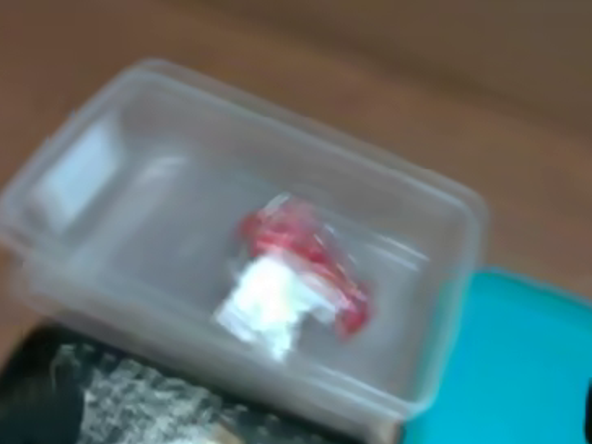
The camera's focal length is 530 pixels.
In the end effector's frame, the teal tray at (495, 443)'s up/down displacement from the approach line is 0.28 m down.
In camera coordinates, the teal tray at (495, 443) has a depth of 0.42 m.
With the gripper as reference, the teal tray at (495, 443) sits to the right.
